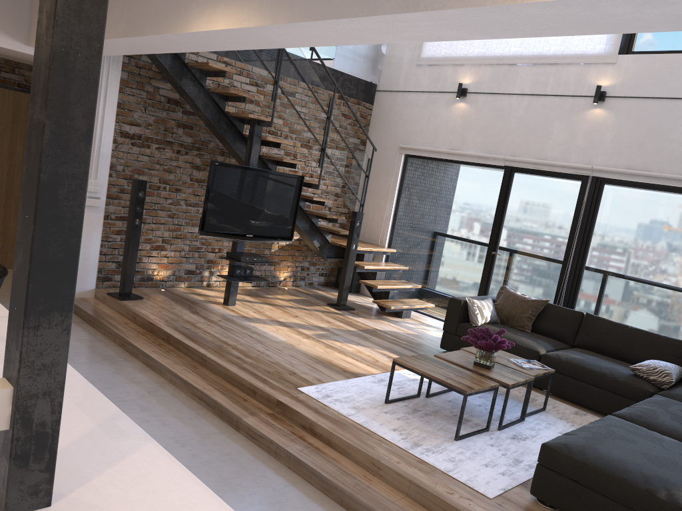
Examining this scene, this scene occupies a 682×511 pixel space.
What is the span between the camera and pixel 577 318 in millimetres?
5845

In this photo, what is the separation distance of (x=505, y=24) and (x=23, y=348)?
192 centimetres

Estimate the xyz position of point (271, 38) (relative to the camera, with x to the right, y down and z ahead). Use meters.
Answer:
(-0.37, -1.20, 3.15)

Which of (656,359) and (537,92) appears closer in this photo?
(656,359)

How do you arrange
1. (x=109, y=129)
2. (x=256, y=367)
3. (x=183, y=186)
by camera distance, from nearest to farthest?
1. (x=256, y=367)
2. (x=109, y=129)
3. (x=183, y=186)

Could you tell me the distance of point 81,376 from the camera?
2.11m

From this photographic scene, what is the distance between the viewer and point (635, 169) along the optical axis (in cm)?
594

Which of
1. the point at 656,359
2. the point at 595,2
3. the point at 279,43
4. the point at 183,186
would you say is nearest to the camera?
the point at 595,2

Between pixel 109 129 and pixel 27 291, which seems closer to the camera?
pixel 27 291

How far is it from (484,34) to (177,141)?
471 centimetres

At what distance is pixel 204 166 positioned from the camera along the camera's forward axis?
6.72 metres

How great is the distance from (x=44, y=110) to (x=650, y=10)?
5.63 feet

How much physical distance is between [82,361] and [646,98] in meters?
5.76

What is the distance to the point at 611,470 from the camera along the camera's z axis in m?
3.00

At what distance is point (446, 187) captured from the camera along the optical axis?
759 centimetres

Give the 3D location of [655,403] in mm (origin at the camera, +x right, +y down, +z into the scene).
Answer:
(2263, 1000, 4246)

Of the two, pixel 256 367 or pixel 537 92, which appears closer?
pixel 256 367

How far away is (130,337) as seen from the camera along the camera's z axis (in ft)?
16.8

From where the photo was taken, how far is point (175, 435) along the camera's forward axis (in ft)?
12.2

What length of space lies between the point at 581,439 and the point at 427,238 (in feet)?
15.4

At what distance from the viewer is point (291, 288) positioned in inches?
313

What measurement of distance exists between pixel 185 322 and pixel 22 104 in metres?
3.55

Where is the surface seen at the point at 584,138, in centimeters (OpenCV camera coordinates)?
(260, -134, 630)
